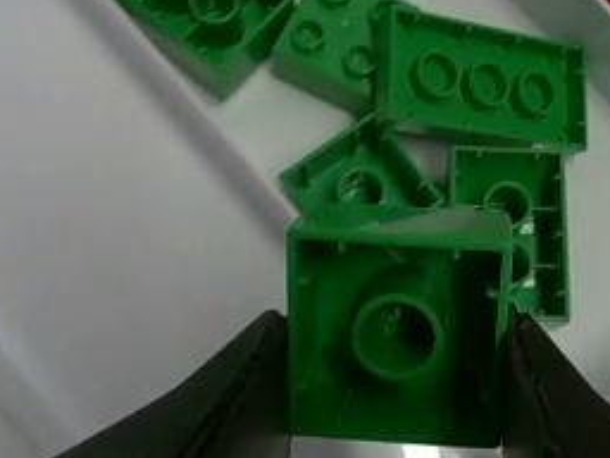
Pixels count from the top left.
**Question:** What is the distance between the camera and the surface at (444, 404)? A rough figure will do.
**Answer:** 14 centimetres.

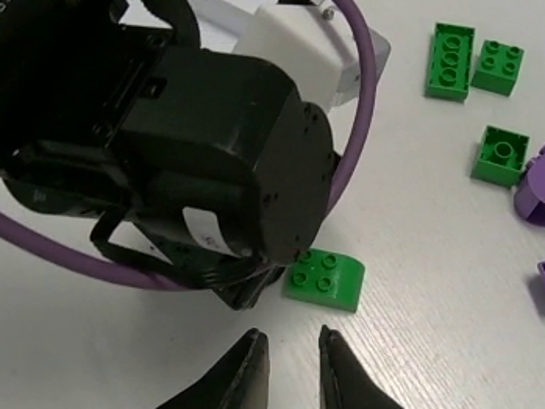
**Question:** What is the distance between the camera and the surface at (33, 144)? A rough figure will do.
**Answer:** 20 centimetres.

